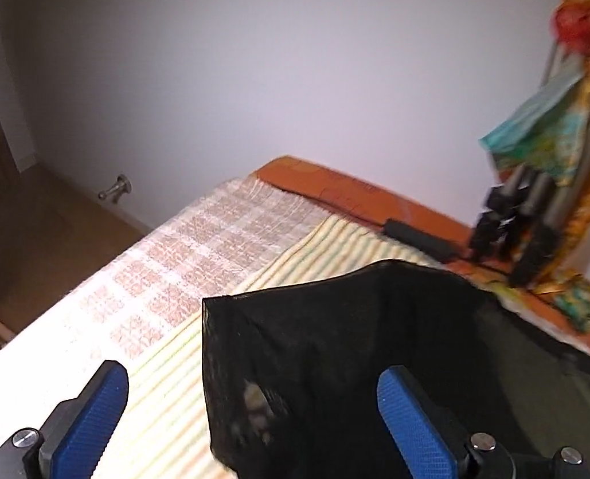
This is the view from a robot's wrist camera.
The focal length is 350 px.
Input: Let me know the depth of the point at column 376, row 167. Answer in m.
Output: About 0.371 metres
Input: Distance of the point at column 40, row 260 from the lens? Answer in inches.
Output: About 29.9 inches
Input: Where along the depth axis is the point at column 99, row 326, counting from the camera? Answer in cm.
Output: About 21.3 centimetres
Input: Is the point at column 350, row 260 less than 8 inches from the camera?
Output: No
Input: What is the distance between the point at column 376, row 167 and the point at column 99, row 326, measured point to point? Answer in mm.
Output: About 307 millimetres
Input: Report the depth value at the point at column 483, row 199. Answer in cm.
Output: About 31.4 centimetres
